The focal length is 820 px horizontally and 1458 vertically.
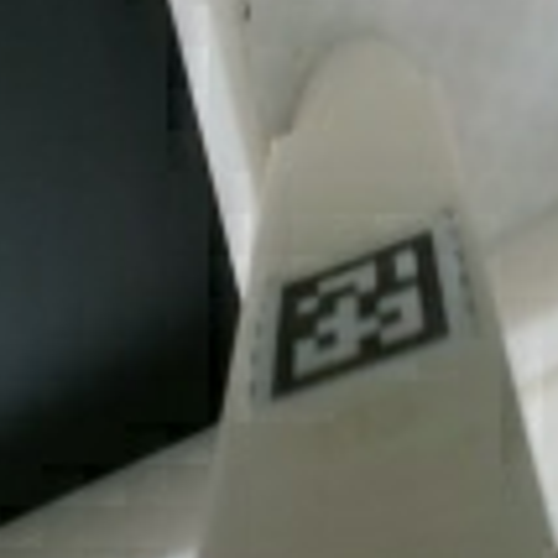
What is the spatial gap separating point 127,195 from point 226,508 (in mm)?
104

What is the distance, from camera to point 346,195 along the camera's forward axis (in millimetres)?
112

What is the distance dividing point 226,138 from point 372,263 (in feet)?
0.162

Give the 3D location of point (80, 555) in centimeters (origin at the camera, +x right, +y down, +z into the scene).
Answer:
(-4.3, 3.4, 18.0)

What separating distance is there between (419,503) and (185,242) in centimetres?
11.4

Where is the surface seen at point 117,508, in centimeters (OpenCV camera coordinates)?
(-3.6, 2.9, 18.5)

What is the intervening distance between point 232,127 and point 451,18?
50 millimetres

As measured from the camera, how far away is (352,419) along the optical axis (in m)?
0.088

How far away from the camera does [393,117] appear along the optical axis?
12.0cm

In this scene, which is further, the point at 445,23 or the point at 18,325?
the point at 18,325

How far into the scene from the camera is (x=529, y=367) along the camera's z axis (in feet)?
0.513

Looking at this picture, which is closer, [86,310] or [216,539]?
[216,539]

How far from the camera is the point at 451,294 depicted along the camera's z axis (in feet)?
0.323

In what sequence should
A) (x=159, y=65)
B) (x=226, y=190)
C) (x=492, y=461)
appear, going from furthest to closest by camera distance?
(x=159, y=65), (x=226, y=190), (x=492, y=461)

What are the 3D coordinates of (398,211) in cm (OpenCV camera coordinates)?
(1.7, -0.5, 11.7)

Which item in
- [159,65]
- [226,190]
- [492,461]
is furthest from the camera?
[159,65]

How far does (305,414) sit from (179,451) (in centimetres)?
10.4

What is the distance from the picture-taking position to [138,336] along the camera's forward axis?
18.9 cm

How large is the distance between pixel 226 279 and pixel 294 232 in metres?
0.079

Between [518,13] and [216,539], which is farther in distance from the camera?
[518,13]

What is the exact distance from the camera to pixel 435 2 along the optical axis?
168mm

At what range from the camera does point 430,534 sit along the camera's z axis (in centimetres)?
7.3

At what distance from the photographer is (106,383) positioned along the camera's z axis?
0.192m
